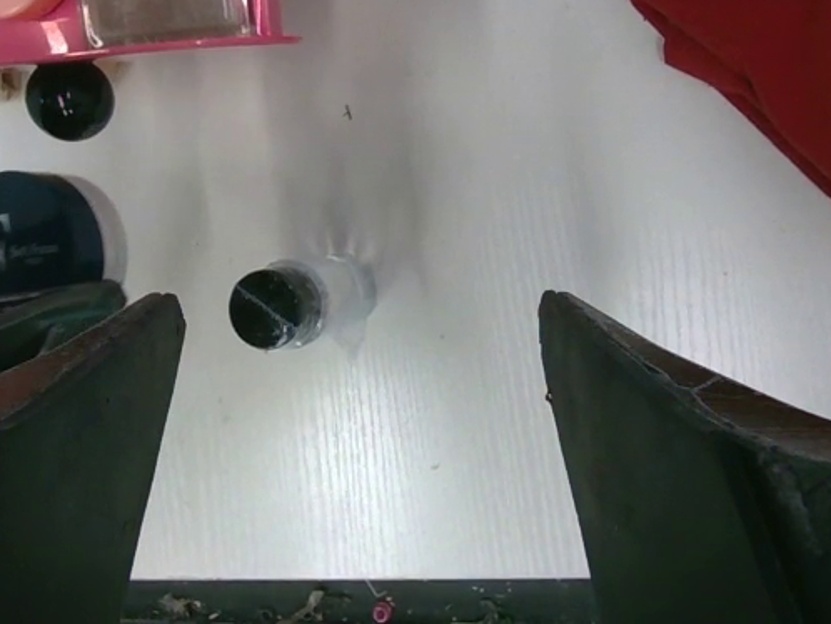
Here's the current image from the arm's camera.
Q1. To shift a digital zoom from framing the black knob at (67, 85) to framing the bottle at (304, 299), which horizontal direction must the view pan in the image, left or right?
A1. right

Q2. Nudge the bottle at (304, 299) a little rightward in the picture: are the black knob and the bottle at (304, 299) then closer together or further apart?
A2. further apart

